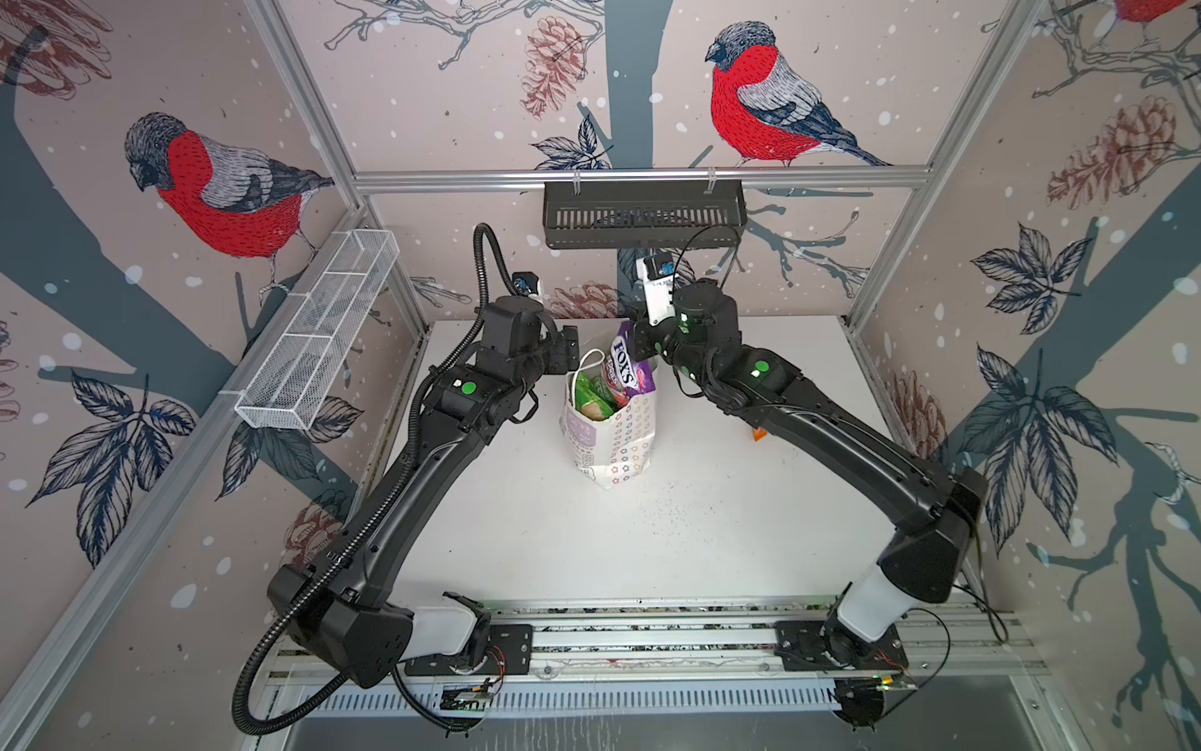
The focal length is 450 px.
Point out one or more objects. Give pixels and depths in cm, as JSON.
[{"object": "black hanging wire basket", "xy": [575, 218], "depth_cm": 95.0}, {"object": "horizontal aluminium frame bar", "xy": [549, 179], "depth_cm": 95.2}, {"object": "aluminium base rail", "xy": [690, 641], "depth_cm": 76.1}]
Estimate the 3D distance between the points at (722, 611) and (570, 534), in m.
0.307
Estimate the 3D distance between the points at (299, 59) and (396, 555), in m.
0.830
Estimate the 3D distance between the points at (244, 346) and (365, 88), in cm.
49.8
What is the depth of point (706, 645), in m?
0.761
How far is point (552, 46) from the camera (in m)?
0.797
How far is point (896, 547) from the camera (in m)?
0.481
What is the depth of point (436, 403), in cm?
48.2
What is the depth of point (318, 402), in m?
0.694
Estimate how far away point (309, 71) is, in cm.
79.6
